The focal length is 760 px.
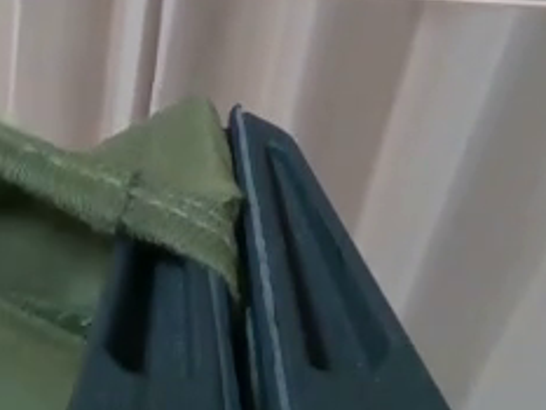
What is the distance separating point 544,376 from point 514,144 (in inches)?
11.05

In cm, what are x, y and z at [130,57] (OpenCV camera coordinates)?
(-17.3, -17.8, 89.9)

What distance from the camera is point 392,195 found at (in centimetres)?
85.3

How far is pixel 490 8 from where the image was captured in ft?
2.319

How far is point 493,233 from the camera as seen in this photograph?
2.655 ft

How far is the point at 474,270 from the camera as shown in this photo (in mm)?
840

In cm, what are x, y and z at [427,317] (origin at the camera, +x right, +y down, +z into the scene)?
(17.1, 12.6, 90.0)

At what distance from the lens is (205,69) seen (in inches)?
33.63

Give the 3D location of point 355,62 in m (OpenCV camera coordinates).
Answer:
(0.079, -0.142, 0.766)

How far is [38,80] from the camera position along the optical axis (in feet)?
3.116

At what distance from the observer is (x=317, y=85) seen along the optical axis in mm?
780

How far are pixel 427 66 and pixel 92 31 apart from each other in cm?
40.0

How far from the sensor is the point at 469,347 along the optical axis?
2.948ft

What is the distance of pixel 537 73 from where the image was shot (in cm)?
71.3
